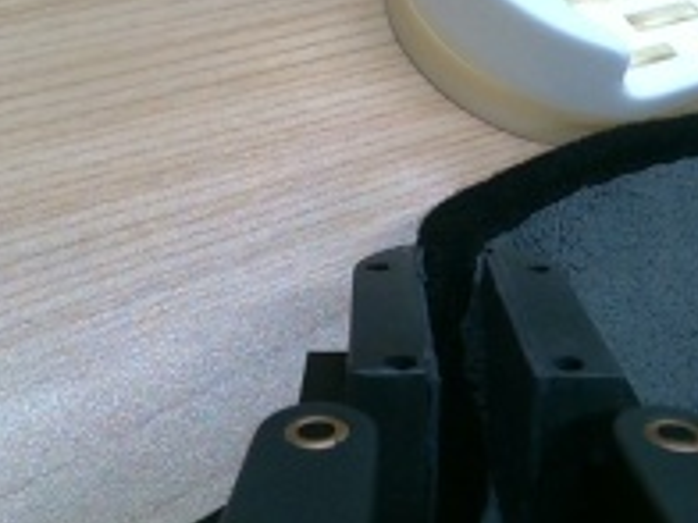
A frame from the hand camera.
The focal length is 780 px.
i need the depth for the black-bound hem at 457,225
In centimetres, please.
11 centimetres
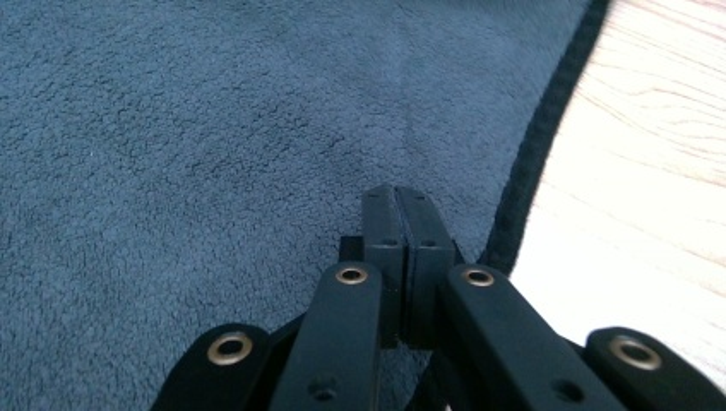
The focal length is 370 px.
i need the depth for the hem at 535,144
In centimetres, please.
13 centimetres
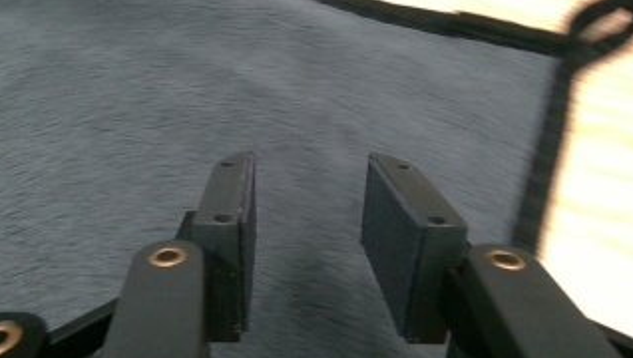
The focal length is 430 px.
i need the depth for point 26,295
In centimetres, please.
12 centimetres
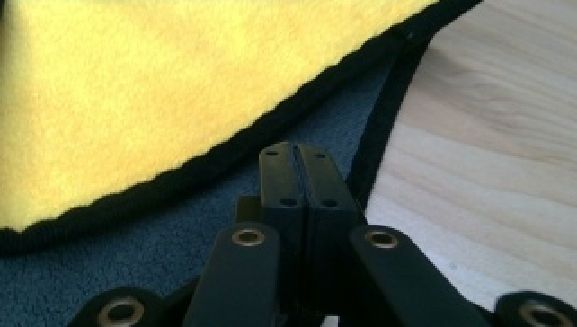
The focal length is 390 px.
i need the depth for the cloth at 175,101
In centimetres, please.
12 centimetres
